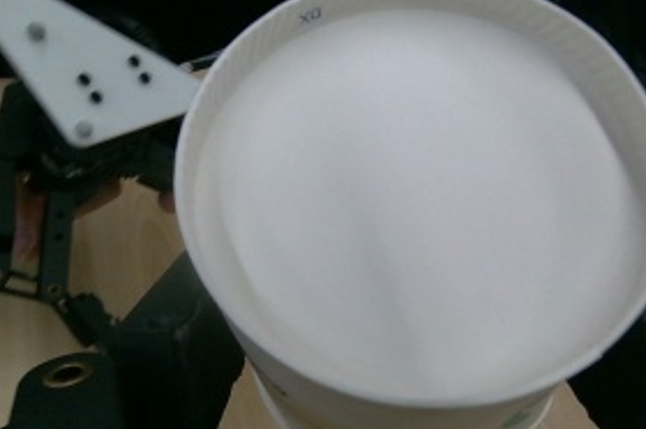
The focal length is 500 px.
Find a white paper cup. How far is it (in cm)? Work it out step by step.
Location: (427, 187)
Edge pixels: (225, 311), (640, 90)
Apparent size = sqrt((640 - 225)**2 + (311 - 90)**2) = 470 px
Real size ~ 6.9 cm
Depth = focal length * real size / apparent size = 500 * 6.9 / 470 = 7.3 cm
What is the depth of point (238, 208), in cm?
7.5
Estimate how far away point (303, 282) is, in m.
0.072
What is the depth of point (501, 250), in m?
0.073
